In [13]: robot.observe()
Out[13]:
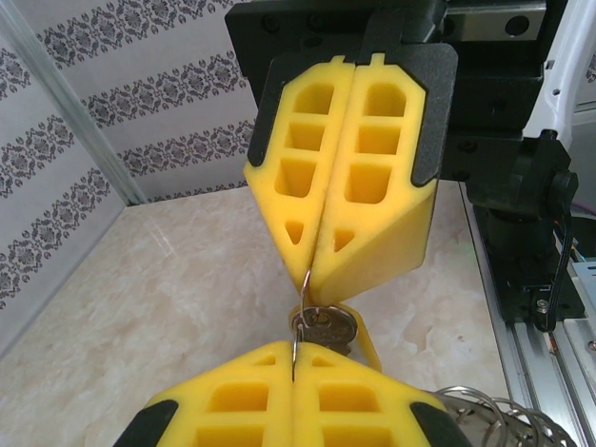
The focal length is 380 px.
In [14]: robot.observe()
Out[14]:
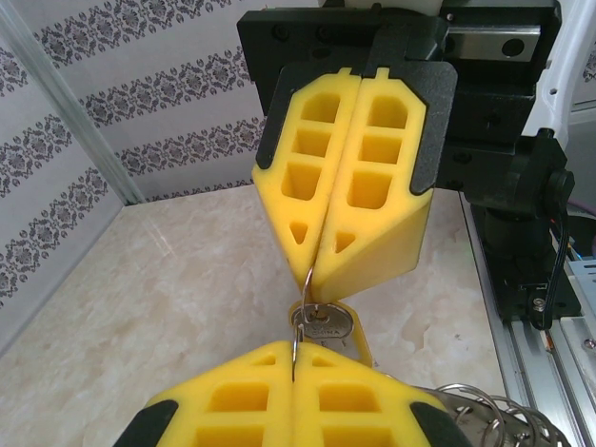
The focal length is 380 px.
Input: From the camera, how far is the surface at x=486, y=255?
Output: It's about 429 millimeters away.
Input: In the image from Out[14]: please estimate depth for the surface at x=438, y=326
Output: Somewhere near 393 millimeters.
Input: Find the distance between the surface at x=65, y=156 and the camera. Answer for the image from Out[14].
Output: Looks like 789 millimeters.
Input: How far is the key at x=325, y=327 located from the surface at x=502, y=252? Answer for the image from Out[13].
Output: I'd say 366 millimeters.
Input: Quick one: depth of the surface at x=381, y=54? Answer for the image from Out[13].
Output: The surface at x=381, y=54 sits about 104 millimeters away.
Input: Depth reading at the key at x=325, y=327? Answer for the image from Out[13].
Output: Somewhere near 108 millimeters.
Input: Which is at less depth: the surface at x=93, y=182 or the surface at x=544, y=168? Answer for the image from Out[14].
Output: The surface at x=544, y=168 sits closer.
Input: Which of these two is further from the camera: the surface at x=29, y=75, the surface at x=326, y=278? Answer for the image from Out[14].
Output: The surface at x=29, y=75 is the farther one.
